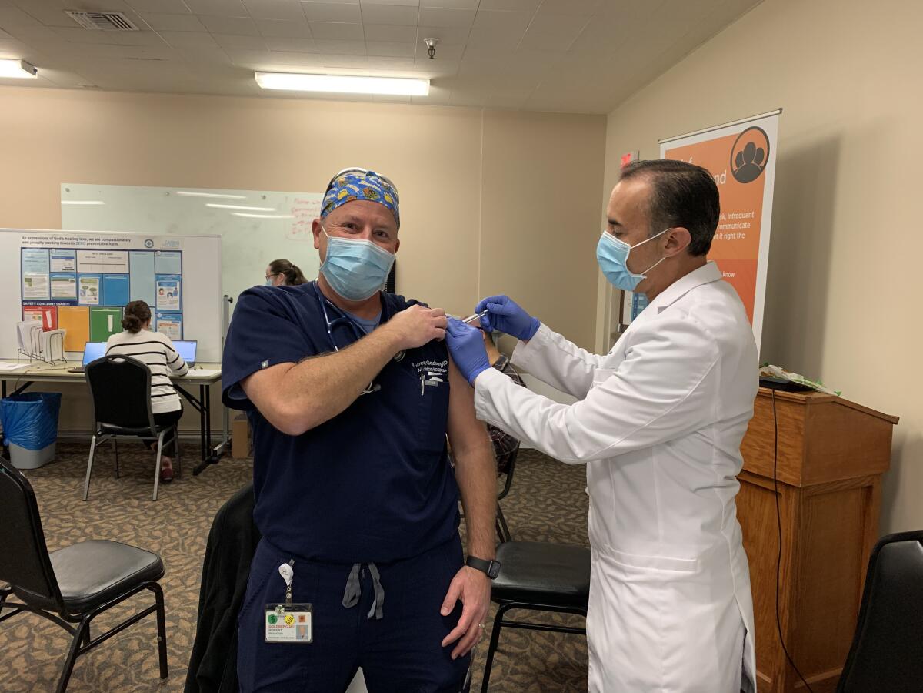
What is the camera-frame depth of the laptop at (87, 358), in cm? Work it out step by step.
Edges: (70, 372), (106, 342)
Real size across the view: about 36.0 cm
Size in the image = sqrt((106 - 70)^2 + (372 - 342)^2) = 47 px
Focal length: about 600 px
Depth = focal length * real size / size in the image = 600 * 36.0 / 47 = 459.6 cm
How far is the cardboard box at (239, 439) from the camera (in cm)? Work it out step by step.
Edges: (240, 414), (241, 458)
Real size across the view: about 35.6 cm
Size in the image = sqrt((241 - 240)^2 + (458 - 414)^2) = 44 px
Depth = focal length * real size / size in the image = 600 * 35.6 / 44 = 485.5 cm
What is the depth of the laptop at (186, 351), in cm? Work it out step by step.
Edges: (189, 340), (189, 366)
Real size across the view: about 21.1 cm
Size in the image = 366 - 340 = 26 px
Depth = focal length * real size / size in the image = 600 * 21.1 / 26 = 486.9 cm
